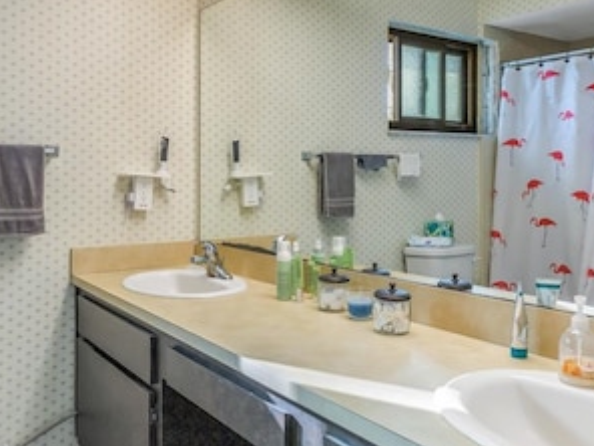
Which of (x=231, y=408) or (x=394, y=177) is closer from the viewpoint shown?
(x=231, y=408)

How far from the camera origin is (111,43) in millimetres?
2469

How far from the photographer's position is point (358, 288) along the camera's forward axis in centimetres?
199

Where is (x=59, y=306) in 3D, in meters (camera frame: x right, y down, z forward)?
(-0.97, 0.34, 2.40)

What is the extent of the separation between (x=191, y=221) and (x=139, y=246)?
27 cm

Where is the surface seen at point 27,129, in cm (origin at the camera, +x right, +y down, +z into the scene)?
(-104, -36, 227)

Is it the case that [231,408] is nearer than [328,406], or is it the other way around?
[328,406]

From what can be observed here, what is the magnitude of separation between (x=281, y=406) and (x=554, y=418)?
53cm

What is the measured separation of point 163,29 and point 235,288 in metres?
1.18

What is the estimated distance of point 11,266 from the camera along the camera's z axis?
2.27 metres

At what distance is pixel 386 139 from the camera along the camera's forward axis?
1.94 metres

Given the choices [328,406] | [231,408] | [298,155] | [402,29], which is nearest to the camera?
[328,406]

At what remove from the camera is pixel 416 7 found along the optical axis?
1808 mm

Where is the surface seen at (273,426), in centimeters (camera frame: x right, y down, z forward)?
(-5, 44, 131)

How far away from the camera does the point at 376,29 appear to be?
6.35 feet

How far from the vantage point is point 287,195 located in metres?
2.30

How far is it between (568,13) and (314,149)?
0.93m

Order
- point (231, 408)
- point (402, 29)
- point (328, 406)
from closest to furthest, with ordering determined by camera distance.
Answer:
1. point (328, 406)
2. point (231, 408)
3. point (402, 29)

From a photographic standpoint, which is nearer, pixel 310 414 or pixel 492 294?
pixel 310 414

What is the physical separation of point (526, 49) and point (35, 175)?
66.1 inches

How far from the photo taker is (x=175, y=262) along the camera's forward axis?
2668 millimetres

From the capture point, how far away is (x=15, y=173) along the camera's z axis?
7.13 ft

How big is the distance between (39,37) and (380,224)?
1.48m
